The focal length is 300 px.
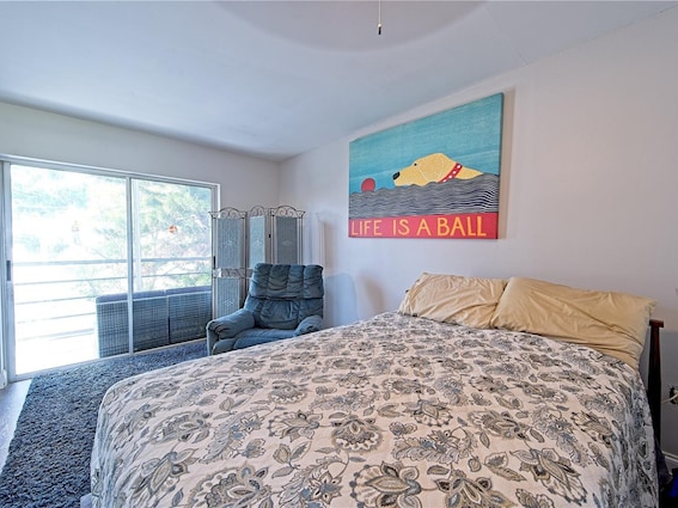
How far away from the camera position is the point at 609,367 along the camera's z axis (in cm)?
123

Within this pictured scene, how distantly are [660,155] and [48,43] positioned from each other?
361cm

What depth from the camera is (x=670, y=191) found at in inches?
60.7

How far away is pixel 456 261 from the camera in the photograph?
8.04 ft

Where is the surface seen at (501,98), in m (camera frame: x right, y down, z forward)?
(1.18, -1.12, 2.11)

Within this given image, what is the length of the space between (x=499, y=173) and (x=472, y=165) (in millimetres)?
211

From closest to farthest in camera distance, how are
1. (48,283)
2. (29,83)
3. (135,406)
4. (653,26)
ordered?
(135,406) → (653,26) → (29,83) → (48,283)

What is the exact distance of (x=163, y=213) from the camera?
3.65m

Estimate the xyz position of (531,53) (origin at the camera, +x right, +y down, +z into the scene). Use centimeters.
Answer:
(126, -132, 191)

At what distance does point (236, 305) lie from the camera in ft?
12.4

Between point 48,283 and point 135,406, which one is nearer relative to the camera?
point 135,406

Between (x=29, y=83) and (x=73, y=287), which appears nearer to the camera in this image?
(x=29, y=83)

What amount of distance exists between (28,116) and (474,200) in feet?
13.1

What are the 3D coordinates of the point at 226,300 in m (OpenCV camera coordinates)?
(-1.41, 0.59, 3.83)

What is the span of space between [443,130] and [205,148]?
116 inches

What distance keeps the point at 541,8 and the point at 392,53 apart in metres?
0.81

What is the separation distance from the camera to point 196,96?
2.51 meters

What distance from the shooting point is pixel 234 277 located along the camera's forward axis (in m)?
3.84

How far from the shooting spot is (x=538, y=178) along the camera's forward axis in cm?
200

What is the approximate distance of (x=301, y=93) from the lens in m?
2.46

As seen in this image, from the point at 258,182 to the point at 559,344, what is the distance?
3.99 metres

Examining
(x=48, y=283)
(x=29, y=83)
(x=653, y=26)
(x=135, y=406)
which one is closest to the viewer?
(x=135, y=406)
